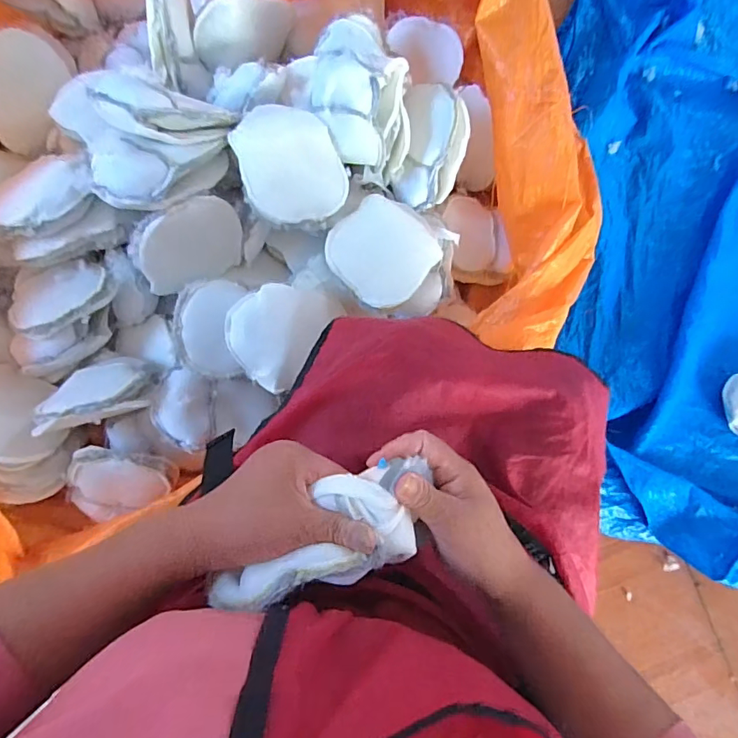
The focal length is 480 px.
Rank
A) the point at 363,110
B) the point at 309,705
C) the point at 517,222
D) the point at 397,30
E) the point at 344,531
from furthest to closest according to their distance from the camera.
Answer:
the point at 397,30 → the point at 517,222 → the point at 363,110 → the point at 344,531 → the point at 309,705

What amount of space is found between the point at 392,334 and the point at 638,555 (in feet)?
2.16

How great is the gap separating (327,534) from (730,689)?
895 mm

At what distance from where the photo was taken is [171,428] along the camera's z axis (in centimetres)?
65.4

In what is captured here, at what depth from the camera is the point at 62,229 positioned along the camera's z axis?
625mm

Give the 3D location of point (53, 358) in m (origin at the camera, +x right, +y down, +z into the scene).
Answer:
(-0.431, -0.014, 0.650)

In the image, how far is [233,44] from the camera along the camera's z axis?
0.72 metres

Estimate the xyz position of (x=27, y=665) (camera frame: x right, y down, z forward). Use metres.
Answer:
(-0.188, 0.163, 0.262)

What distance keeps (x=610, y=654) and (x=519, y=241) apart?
1.914 feet

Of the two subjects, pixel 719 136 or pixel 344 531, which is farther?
pixel 719 136

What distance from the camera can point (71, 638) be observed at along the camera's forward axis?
27.4 centimetres

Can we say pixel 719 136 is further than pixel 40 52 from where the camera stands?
Yes

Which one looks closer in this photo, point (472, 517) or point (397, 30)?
point (472, 517)

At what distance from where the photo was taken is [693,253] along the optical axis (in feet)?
2.83

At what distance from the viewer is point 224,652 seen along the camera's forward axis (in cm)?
22.6

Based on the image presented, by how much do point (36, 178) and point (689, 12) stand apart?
1154 mm

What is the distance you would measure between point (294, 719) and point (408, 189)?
0.70 meters

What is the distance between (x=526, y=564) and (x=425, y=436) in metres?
0.11

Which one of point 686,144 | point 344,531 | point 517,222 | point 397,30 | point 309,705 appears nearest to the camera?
point 309,705

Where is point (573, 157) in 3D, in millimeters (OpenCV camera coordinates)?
(280, -290, 652)

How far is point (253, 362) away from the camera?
24.82 inches

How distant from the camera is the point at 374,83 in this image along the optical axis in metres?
0.62

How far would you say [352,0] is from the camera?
81.5 centimetres
